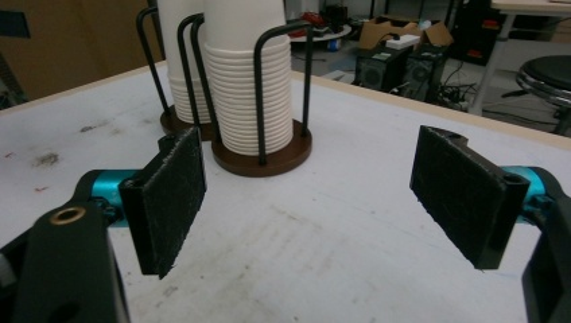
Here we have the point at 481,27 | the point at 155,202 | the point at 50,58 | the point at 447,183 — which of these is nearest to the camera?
the point at 155,202

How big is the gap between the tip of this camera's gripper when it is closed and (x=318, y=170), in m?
0.17

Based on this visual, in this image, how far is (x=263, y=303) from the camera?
0.18m

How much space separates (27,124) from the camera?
381mm

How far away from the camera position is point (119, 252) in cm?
21.4

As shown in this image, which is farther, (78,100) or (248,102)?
(78,100)

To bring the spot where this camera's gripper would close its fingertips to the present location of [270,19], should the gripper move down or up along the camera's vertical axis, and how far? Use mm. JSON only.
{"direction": "up", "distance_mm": 118}

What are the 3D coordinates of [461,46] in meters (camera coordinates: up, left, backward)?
(0.950, -1.456, -2.406)

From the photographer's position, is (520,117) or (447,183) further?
(520,117)

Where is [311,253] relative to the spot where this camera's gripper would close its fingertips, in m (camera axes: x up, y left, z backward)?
(-0.060, -0.010, -0.097)

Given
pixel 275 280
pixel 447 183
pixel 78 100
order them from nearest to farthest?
pixel 447 183 < pixel 275 280 < pixel 78 100

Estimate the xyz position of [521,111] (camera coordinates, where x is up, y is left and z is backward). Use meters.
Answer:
(0.294, -1.388, -1.704)

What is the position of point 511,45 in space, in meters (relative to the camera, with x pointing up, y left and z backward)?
(0.584, -1.135, -1.460)

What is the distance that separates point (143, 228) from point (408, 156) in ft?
0.92

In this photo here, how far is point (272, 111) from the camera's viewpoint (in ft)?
0.88

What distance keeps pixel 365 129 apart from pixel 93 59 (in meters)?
1.82

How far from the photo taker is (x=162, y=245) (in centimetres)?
7.7

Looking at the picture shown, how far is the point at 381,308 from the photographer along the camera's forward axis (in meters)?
0.18

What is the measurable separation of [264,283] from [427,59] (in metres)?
1.62

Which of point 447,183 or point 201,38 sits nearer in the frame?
point 447,183

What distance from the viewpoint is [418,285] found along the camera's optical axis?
0.613 ft

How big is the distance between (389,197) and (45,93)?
1959mm

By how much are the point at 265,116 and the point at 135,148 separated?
16.5 centimetres

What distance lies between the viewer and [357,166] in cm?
28.8

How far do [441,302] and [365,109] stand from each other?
0.854 ft

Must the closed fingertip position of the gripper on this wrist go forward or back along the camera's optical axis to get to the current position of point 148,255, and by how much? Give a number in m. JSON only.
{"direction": "back", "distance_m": 0.039}

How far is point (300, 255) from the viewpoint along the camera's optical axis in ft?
0.68
